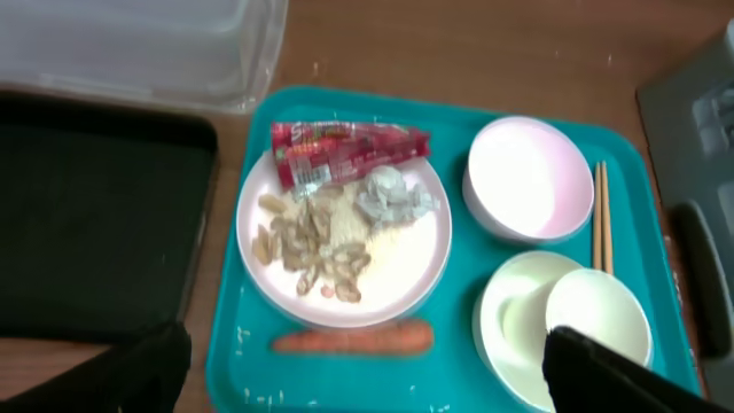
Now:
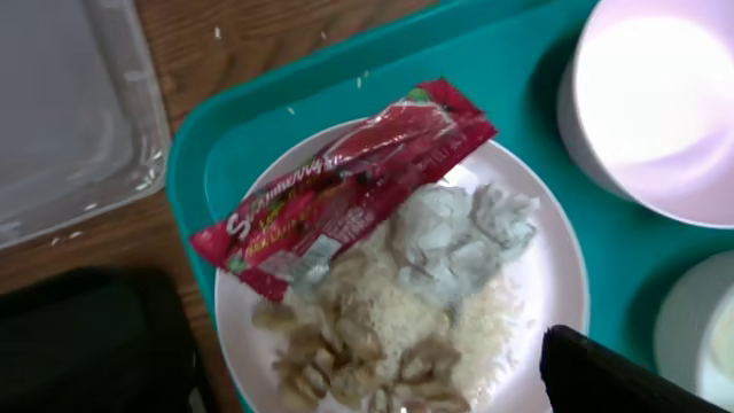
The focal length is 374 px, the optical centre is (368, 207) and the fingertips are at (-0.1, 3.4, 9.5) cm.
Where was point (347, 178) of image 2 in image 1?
[357, 137]
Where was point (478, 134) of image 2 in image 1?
[422, 152]
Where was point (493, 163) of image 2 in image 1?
[424, 176]
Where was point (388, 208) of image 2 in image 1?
[364, 172]
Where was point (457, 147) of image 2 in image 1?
[411, 151]
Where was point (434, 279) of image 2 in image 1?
[379, 200]
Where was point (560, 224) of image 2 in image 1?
[446, 214]
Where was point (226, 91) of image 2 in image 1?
[313, 86]
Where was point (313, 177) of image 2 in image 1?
[343, 127]
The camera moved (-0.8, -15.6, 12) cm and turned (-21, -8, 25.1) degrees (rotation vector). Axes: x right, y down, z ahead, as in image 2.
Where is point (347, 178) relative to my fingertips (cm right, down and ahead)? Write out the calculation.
In image 1: (357, 137)
Lens distortion: small
With the camera's turn undone = (357, 137) rotated by (21, 8, -25.1) degrees = (345, -17)
Disparity in y = -17 - 178 = -195 px
Pixels from centre = -17 - 207 = -224 px
Depth = (focal length * move down - pixels from centre * move ahead) / disparity = (374 * (-15.6) - (-224) * 12) / (-195) = (-5834.4 - (-2688)) / (-195) = -3146.4 / (-195) = 16.1 cm
Right of the camera = (x - centre x) * depth / focal length = (347 - 368) * 16.1 / 374 = -0.9 cm
Down from the camera = (y - centre y) * depth / focal length = (178 - 207) * 16.1 / 374 = -1.2 cm
From the fingertips = (right, down, depth) - fingertips = (-0.9, -1.2, 16.1) - (-0.1, 3.4, 9.5) = (-0.8, -4.6, 6.6) cm
Is that point where the fingertips would close? no
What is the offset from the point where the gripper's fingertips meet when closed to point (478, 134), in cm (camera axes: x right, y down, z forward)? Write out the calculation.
In image 1: (422, 152)
Lens distortion: small
With the camera's turn undone = (422, 152) rotated by (21, 8, -25.1) degrees = (420, -38)
Disparity in y = -38 - 134 = -172 px
Pixels from centre = -38 - 207 = -245 px
Depth = (focal length * move down - pixels from centre * move ahead) / disparity = (374 * (-15.6) - (-245) * 12) / (-172) = (-5834.4 - (-2940)) / (-172) = -2894.4 / (-172) = 16.8 cm
Right of the camera = (x - centre x) * depth / focal length = (478 - 368) * 16.8 / 374 = 4.9 cm
Down from the camera = (y - centre y) * depth / focal length = (134 - 207) * 16.8 / 374 = -3.3 cm
From the fingertips = (right, down, depth) - fingertips = (4.9, -3.3, 16.8) - (-0.1, 3.4, 9.5) = (5.0, -6.7, 7.3) cm
Is that point where the fingertips would close? no
